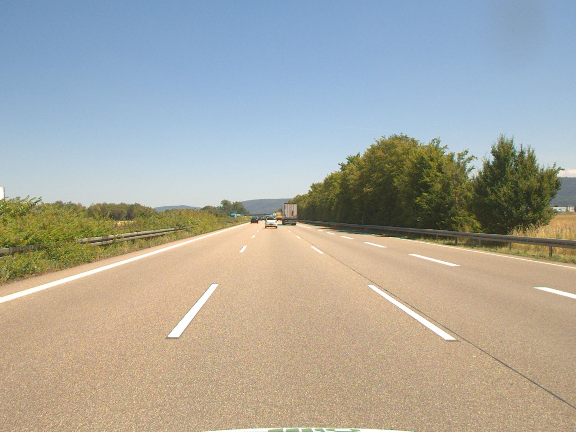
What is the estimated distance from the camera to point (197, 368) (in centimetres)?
590

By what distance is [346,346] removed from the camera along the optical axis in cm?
703

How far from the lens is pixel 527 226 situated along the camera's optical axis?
3238cm

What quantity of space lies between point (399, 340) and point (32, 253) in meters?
11.2

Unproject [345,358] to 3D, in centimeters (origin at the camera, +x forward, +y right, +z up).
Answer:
(634, 62, -148)

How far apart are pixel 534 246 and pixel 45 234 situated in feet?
74.6

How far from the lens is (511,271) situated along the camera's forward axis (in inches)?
680

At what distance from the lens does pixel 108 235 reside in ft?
74.8

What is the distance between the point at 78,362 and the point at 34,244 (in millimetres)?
10780

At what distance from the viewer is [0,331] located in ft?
25.4

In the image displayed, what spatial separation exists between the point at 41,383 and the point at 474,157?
39935 millimetres

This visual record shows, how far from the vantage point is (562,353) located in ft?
22.2

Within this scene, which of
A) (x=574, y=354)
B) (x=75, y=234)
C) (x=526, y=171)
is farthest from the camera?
(x=526, y=171)

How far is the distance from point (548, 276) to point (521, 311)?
6770 millimetres

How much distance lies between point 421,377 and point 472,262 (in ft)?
52.6

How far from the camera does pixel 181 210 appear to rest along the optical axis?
49072 mm

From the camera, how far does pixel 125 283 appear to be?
1343 cm

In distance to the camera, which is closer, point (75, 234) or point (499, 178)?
point (75, 234)

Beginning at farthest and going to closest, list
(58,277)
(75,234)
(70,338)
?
(75,234)
(58,277)
(70,338)

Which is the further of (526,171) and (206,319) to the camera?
(526,171)

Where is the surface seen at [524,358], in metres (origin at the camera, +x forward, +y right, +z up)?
(6.52, 2.64, -1.51)

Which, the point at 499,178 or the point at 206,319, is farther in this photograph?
the point at 499,178

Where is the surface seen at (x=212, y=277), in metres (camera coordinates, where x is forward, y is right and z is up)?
(14.65, -1.89, -1.49)
